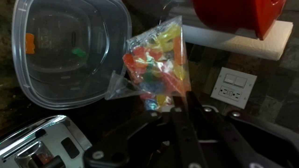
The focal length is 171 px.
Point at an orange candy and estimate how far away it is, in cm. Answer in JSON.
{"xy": [30, 43], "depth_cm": 24.7}
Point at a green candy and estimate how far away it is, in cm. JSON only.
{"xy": [79, 52], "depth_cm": 31.1}
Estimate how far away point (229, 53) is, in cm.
60.1
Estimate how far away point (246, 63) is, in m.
0.568
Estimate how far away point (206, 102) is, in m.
0.628
